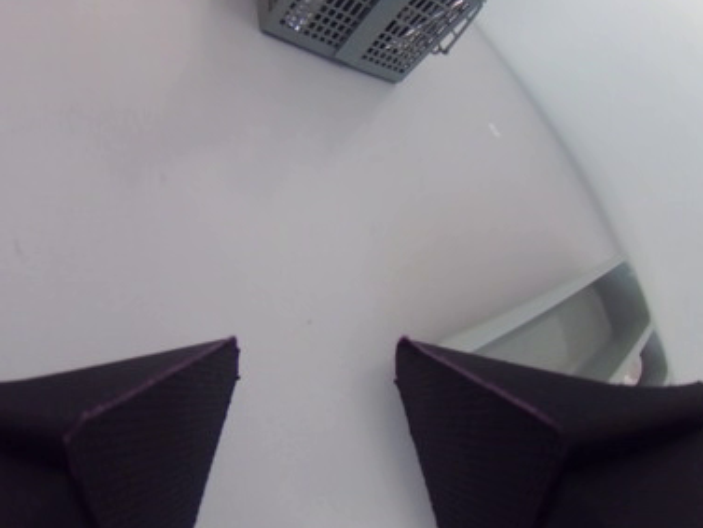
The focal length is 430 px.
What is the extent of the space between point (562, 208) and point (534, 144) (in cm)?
10.7

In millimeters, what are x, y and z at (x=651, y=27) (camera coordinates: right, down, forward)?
(506, -375, 485)

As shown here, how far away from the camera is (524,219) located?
0.40 meters

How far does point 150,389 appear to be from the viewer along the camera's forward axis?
68mm

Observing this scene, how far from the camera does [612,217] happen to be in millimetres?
612

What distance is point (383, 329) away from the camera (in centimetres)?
22.9

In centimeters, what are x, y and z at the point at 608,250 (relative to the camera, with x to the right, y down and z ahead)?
(39.4, -1.4, 56.3)

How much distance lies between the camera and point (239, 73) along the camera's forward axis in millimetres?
250

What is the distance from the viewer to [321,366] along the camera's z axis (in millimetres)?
196

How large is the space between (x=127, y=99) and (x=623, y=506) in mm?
246

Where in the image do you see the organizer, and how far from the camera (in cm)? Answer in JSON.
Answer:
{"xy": [620, 305], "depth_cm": 41.0}

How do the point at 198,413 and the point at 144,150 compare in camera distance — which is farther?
the point at 144,150

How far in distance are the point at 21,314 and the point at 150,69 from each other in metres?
0.16

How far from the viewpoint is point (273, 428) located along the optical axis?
0.17m

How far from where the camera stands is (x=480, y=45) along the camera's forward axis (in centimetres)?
64.4

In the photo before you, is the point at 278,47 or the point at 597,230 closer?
the point at 278,47

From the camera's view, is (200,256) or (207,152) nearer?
(200,256)

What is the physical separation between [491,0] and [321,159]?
27.23 inches
